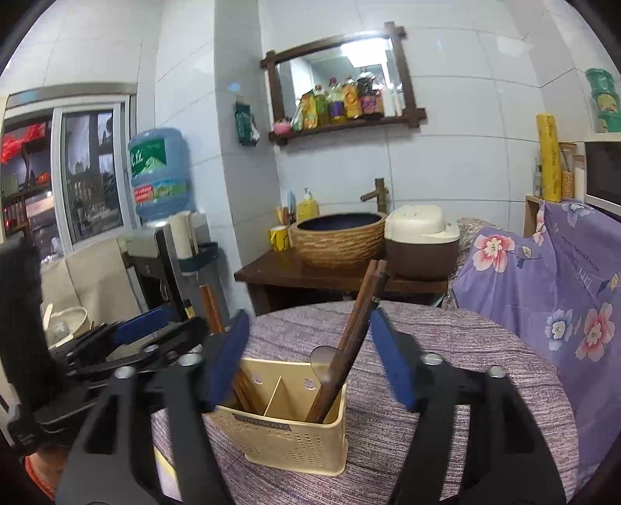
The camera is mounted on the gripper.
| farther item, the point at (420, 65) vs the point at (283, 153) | the point at (283, 153) |
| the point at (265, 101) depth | 109.3 cm |
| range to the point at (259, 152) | 108.2 cm |
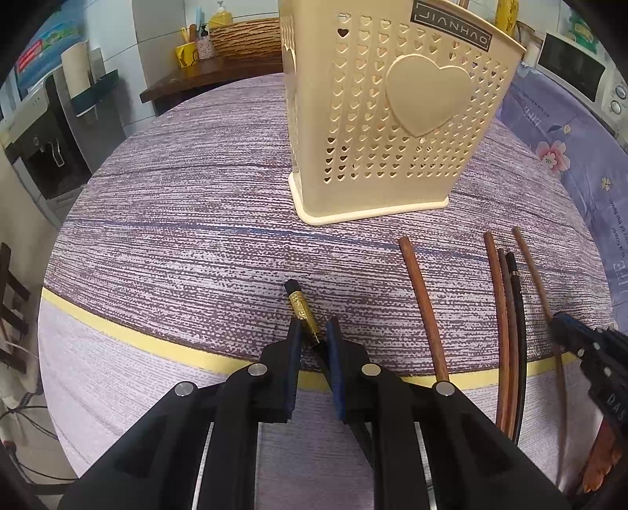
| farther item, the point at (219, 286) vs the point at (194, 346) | the point at (219, 286) |
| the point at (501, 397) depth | 10.2 cm |
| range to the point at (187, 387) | 6.3 cm |
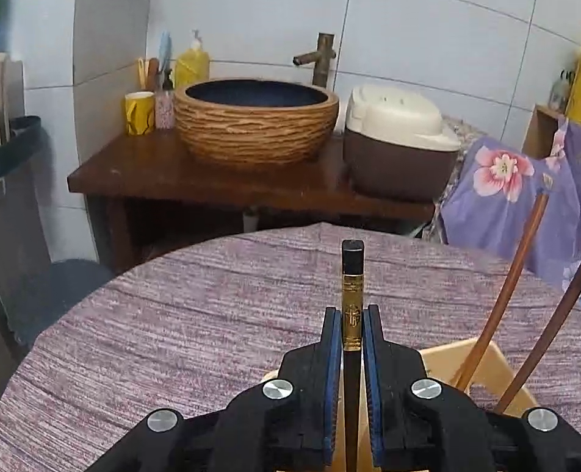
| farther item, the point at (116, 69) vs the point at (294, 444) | the point at (116, 69) |
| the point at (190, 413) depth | 31.0 cm |
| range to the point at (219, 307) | 43.2 cm |
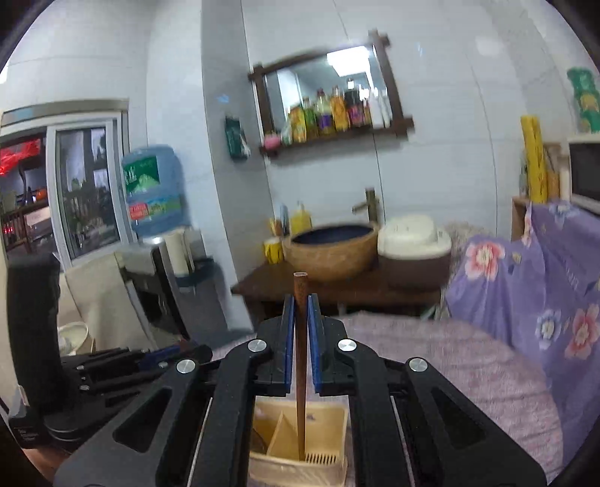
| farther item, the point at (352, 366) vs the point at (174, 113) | the point at (174, 113) |
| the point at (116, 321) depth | 79.7 cm |
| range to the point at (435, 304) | 59.3 cm |
